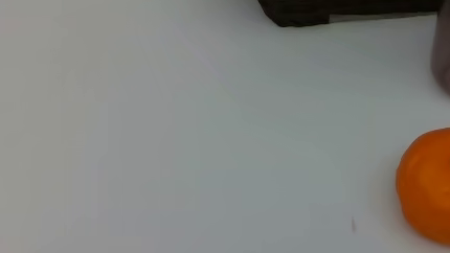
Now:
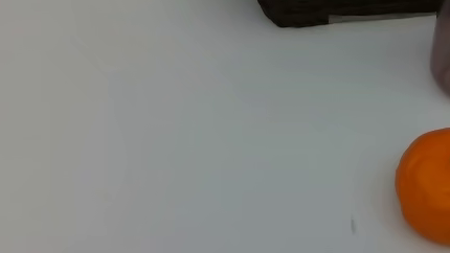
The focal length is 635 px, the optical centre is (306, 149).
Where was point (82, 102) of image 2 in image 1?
[81, 102]
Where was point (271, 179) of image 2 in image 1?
[271, 178]
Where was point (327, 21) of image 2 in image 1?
[327, 20]
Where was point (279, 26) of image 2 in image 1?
[280, 26]
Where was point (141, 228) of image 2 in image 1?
[141, 228]
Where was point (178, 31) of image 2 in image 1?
[178, 31]
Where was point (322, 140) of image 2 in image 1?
[323, 140]
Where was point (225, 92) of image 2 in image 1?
[225, 92]
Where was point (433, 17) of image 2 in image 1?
[434, 16]
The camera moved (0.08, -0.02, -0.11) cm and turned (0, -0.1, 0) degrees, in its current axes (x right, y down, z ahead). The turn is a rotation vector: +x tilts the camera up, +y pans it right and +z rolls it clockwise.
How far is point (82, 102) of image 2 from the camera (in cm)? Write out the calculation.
In image 1: (81, 102)
Lens distortion: small
With the camera's turn undone = (81, 102) rotated by (0, 0.1, 0) degrees = (82, 102)
Disparity in x = 82 - 82 = 0 px, too small to triangulate
Estimated depth: about 50.4 cm
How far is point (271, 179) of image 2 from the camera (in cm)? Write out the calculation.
In image 1: (271, 178)
Lens distortion: small
With the camera's turn undone = (271, 178) rotated by (0, 0.1, 0) degrees = (272, 178)
Disparity in x = 272 - 271 = 1 px, too small to triangulate
Estimated depth: about 46.0 cm
